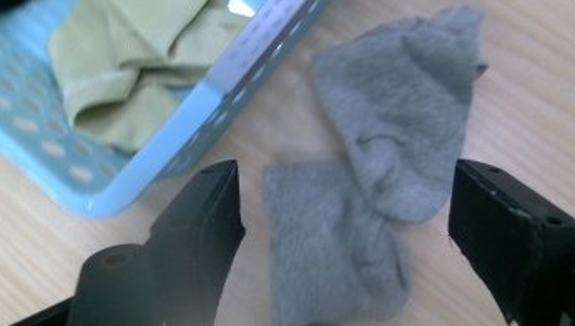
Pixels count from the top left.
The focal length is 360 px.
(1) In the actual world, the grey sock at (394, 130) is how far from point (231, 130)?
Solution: 9 cm.
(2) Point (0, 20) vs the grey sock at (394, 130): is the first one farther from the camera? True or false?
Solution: True.
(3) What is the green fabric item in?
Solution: A light blue basket
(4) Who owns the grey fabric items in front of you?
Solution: I can't tell who owns them from the photo.
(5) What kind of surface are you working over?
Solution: A light wood-grain surface
